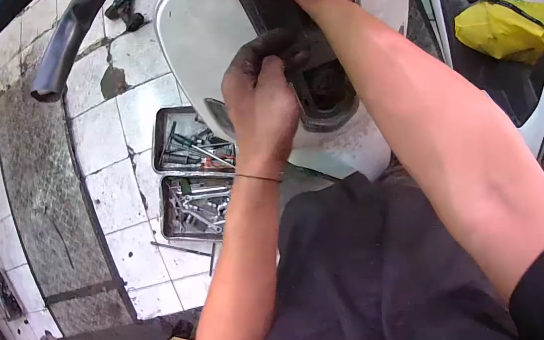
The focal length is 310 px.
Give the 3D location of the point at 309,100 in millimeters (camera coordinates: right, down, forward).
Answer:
(60, -115, 494)

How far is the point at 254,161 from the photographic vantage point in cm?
26.6

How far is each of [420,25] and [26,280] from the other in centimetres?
255.8

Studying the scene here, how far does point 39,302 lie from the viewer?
1279 millimetres

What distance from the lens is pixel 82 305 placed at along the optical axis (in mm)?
1289

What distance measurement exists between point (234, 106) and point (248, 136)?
0.033 metres

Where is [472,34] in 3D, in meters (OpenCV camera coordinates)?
(0.658, -0.498, 0.799)

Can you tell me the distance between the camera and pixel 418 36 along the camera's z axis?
1.229 metres

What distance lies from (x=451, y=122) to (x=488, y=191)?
2.00 inches

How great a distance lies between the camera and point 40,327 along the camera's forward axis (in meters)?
1.288

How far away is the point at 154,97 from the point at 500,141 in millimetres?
1273

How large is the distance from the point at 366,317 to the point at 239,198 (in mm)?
149

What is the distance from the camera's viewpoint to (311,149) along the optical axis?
0.714 metres

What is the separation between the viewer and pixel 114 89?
4.038 ft

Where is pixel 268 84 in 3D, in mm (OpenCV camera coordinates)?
(-3, -77, 266)

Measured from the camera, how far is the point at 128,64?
48.32 inches

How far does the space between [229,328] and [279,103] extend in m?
0.222

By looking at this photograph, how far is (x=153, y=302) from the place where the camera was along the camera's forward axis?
127.7 cm
